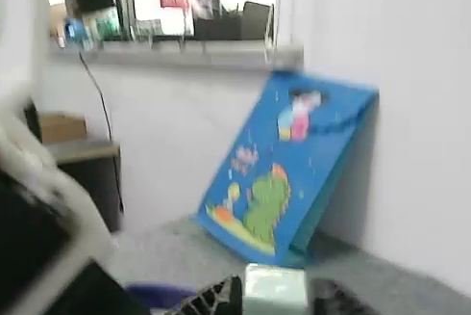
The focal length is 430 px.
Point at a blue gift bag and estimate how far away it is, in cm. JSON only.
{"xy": [265, 200], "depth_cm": 53.5}
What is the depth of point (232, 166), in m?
0.585
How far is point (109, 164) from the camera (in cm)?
108.1
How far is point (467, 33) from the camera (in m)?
0.402
